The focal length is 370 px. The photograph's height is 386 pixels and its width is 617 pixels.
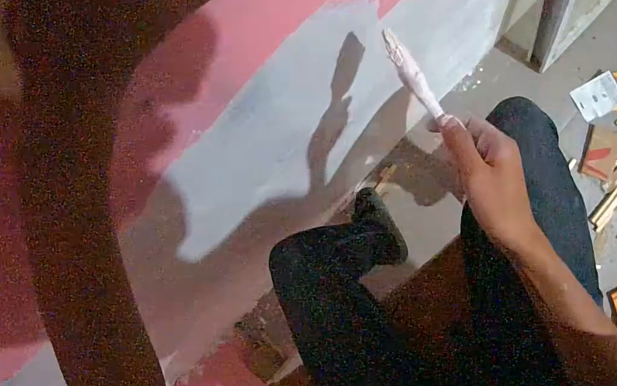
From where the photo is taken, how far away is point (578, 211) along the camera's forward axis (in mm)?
381

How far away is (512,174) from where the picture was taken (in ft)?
0.86

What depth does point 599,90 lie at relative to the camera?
0.96m

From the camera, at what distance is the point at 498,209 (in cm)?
25.6

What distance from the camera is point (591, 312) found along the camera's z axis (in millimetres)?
250

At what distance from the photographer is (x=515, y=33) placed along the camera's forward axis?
95.6cm

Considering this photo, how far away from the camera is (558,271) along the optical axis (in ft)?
0.83

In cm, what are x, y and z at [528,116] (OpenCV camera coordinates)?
(28.7, -10.6, 41.8)

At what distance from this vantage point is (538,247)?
255 mm

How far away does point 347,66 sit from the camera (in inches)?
16.20
